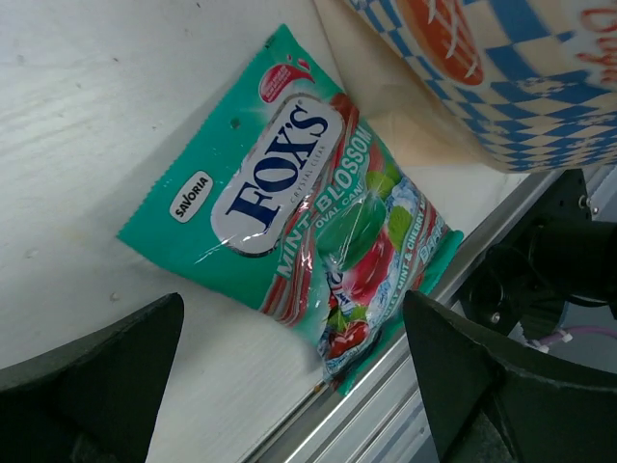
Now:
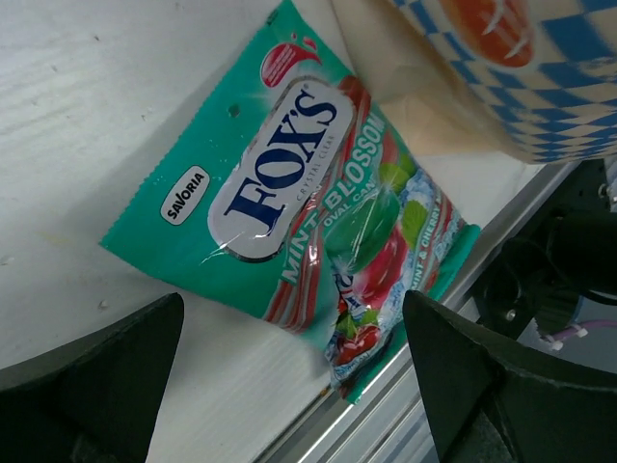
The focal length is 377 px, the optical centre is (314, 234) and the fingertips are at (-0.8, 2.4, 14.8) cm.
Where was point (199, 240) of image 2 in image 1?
[203, 236]
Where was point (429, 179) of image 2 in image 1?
[413, 187]
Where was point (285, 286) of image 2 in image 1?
[280, 281]
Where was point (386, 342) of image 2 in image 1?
[375, 339]
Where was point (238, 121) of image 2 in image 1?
[239, 132]
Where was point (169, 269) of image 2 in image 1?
[176, 261]
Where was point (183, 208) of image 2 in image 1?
[189, 208]
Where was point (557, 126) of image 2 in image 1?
[518, 137]
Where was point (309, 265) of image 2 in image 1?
[302, 262]
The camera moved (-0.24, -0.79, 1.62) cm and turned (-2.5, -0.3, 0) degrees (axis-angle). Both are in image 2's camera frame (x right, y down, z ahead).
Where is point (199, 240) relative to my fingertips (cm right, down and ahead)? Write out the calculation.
Same point in image 1: (203, 236)
Lens distortion: small, but there's too little parallax to triangulate reliably
Depth by eye ≈ 14.3 cm
Right of the camera = (x - centre x) * depth / focal length = (199 - 314) * 14.3 / 377 = -4.4 cm
Down from the camera = (y - centre y) * depth / focal length = (240 - 234) * 14.3 / 377 = 0.2 cm
From the fingertips = (right, down, depth) - fingertips = (-4.4, 0.2, 14.3) - (-0.8, 2.4, 14.8) = (-3.6, -2.2, -0.5) cm
Between the fingers? no
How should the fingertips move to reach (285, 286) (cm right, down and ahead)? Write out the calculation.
Same point in image 1: (280, 281)
Lens distortion: small
Without the rotation = (280, 281) rotated by (2.5, 0.3, 0) degrees = (282, 264)
Parallax in y = 264 - 286 = -22 px
Pixels from centre = 264 - 234 = 30 px
Depth = (focal length * move down - pixels from centre * move ahead) / parallax = (377 * (-0.79) - 30 * 1.62) / (-22) = (-297.83 - 48.6) / (-22) = -346.43 / (-22) = 15.7 cm
Right of the camera = (x - centre x) * depth / focal length = (285 - 314) * 15.7 / 377 = -1.2 cm
Down from the camera = (y - centre y) * depth / focal length = (286 - 234) * 15.7 / 377 = 2.2 cm
From the fingertips = (right, down, depth) - fingertips = (-1.2, 2.2, 15.7) - (-0.8, 2.4, 14.8) = (-0.4, -0.2, 0.9) cm
Between the fingers? maybe
